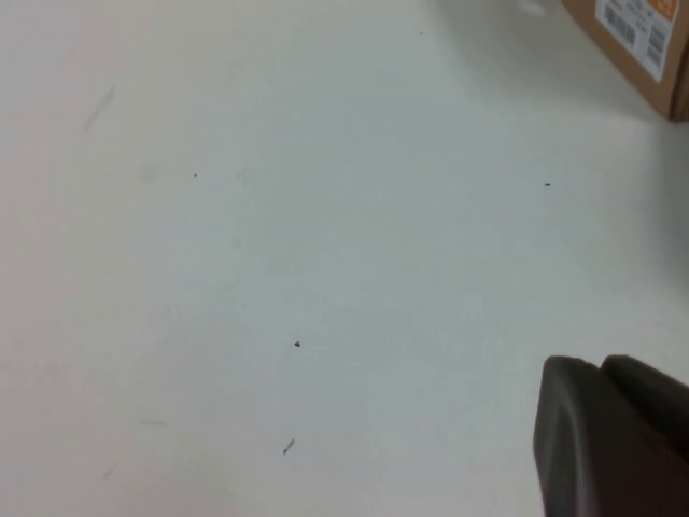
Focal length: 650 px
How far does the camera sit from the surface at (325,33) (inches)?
19.4
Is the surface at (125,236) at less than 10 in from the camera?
no
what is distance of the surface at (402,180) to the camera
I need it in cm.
35.3
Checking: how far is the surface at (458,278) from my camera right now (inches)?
11.7
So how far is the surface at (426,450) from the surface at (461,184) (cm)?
15.8
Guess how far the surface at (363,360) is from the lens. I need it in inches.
10.6
